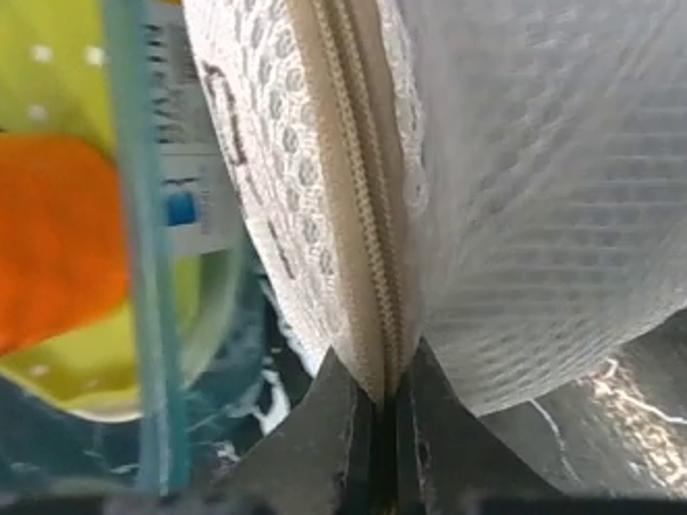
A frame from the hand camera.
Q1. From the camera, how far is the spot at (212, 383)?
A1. 36 centimeters

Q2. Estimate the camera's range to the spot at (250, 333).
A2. 34 centimeters

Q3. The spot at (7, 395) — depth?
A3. 45 centimeters

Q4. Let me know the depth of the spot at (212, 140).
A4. 28 centimeters

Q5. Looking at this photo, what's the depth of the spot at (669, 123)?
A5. 13 centimeters

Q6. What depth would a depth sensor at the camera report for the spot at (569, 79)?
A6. 12 centimeters

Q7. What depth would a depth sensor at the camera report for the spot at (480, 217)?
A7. 12 centimeters

